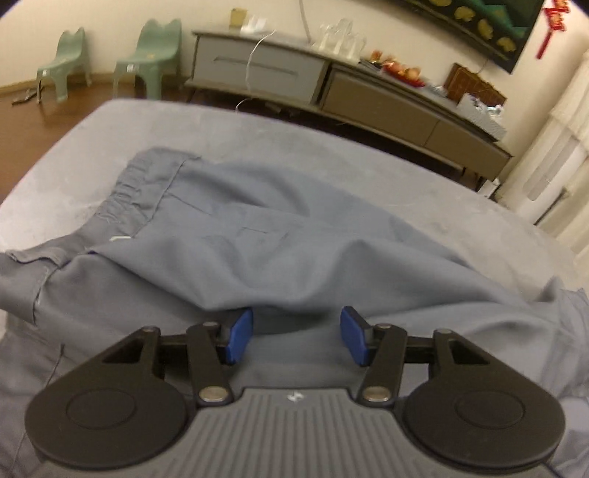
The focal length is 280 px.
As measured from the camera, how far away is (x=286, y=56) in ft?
3.38

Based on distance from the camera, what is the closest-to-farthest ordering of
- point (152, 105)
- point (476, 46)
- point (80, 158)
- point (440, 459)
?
point (440, 459) → point (80, 158) → point (152, 105) → point (476, 46)

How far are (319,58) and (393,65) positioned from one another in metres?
0.41

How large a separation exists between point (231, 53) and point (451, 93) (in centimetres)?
127.1

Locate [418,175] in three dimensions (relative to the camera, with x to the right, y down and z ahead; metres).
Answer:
(0.208, -0.130, 0.434)

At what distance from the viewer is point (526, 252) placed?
1.409 feet

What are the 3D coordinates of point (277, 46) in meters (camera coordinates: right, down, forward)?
(-0.090, -0.919, 0.997)

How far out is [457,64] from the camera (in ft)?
3.79

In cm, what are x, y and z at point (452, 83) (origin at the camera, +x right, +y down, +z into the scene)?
(93.2, -100.4, 124.2)

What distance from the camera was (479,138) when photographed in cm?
116.8

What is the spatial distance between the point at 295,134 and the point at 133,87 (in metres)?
1.57

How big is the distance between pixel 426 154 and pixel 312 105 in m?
0.66

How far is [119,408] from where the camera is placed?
4.9 cm

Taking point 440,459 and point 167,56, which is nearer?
point 440,459

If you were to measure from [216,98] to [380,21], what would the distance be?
1019 millimetres

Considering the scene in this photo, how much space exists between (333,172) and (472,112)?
127.4cm

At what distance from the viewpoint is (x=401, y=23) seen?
105.3 centimetres

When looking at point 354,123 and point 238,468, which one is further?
point 354,123

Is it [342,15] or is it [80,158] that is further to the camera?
[342,15]

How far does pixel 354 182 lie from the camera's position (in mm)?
358

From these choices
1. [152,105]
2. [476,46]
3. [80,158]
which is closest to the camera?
[80,158]

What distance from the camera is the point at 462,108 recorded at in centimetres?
113.7

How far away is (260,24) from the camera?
1.08 meters
